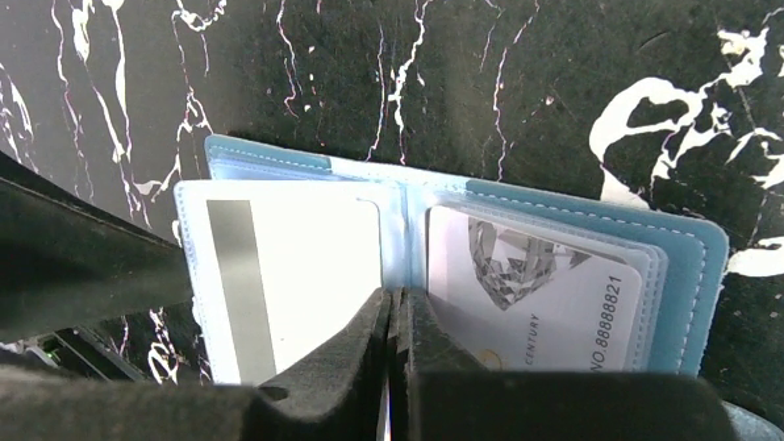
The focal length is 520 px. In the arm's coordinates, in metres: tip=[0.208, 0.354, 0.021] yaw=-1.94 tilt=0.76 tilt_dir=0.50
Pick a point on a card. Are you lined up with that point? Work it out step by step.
Card: at (530, 302)
Spot straight below the gripper: (406, 287)
Error right in the image ≈ 0.043 m
Error up in the image ≈ 0.014 m (measured in the arm's xy plane; from this camera angle, the point appears below the landing spot)
Image right, in the arm's axes = (cos(yaw), sin(yaw)) = (cos(-1.94), sin(-1.94)) = (-0.361, -0.933)
Image up, in the arm's axes = (-sin(yaw), cos(yaw)) = (0.933, -0.361)
Move = error right × image right + error up × image up = 0.043 × (-0.361, -0.933) + 0.014 × (0.933, -0.361) = (-0.002, -0.045) m
Goal = tip + move = (0.208, 0.354) + (-0.002, -0.045) = (0.206, 0.309) m
Distance to move = √((-0.002)² + (-0.045)²) = 0.045 m
Lined up (within 0.02 m)? 0.045 ≥ 0.02, so no
